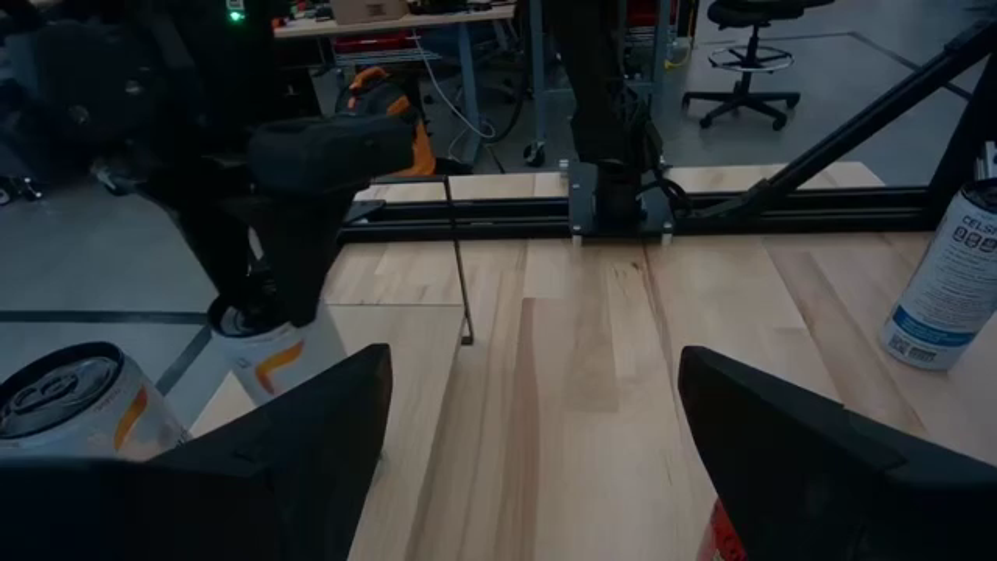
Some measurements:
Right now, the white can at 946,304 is 42.9 centimeters from the gripper tips.
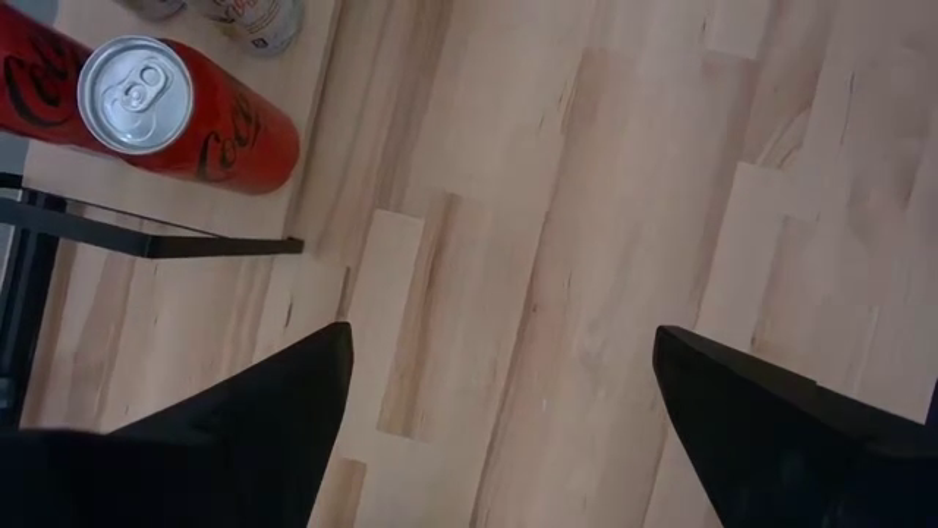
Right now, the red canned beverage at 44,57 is 29.5 centimeters from the gripper tips.
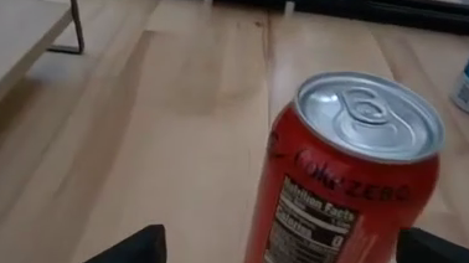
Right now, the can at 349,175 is 3.4 centimeters from the gripper tips.
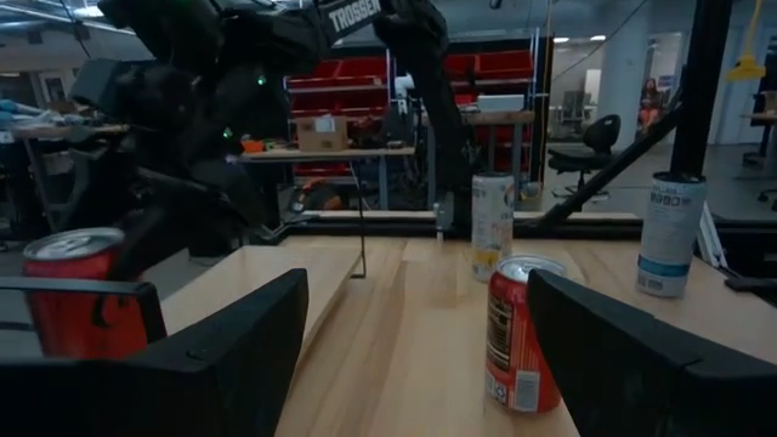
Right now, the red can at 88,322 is 26.4 centimeters from the gripper tips.
